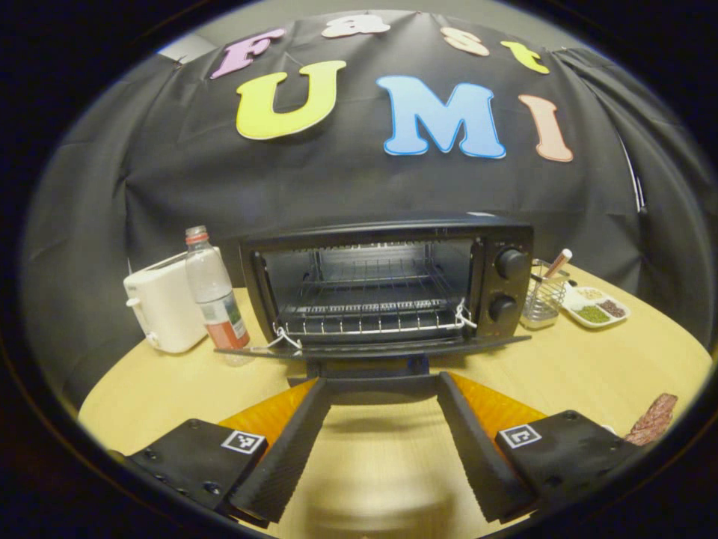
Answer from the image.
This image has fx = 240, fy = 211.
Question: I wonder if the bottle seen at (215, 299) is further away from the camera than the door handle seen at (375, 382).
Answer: Yes

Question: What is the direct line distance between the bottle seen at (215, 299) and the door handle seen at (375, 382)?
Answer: 25.1 centimetres

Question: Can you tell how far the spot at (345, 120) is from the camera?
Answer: 51.0 centimetres

